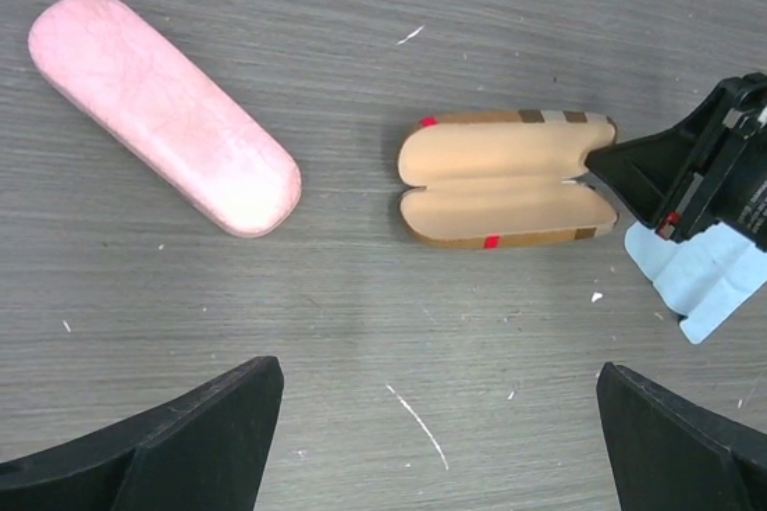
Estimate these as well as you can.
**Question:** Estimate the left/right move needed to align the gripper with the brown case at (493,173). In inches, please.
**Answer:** Right: 1.4 in

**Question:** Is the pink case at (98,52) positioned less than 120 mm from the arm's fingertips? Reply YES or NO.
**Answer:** NO

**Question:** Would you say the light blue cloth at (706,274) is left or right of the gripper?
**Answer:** Right

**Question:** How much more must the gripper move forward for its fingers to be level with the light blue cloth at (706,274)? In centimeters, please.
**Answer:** 24.7 cm

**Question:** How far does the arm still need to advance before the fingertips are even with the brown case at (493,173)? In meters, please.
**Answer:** 0.244 m

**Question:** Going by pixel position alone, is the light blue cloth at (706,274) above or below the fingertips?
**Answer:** Above

